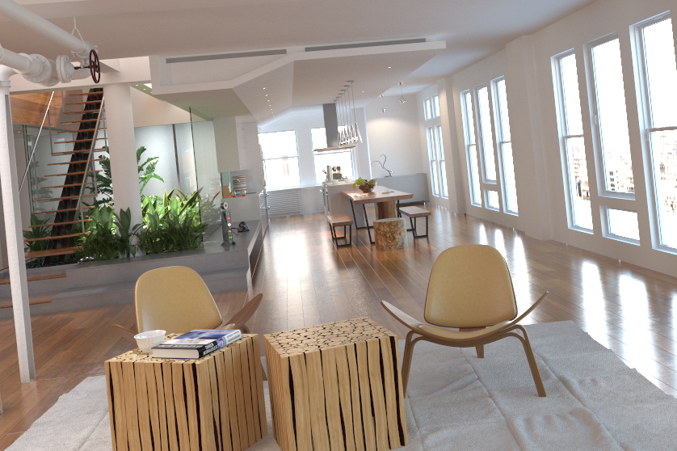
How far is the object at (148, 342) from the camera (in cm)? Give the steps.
Edge pixels: (134, 338), (164, 338)
True span ≈ 15.2 cm
Span in pixels = 164 - 134 = 30 px
Focal length ≈ 720 px
Distance = focal length * true span / span in pixels = 720 * 15.2 / 30 = 364.8 cm
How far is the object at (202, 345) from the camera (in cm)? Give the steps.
Edge pixels: (154, 358), (238, 329)
True span ≈ 42.8 cm
Span in pixels = sqrt((238 - 154)^2 + (358 - 329)^2) = 89 px
Distance = focal length * true span / span in pixels = 720 * 42.8 / 89 = 346.2 cm
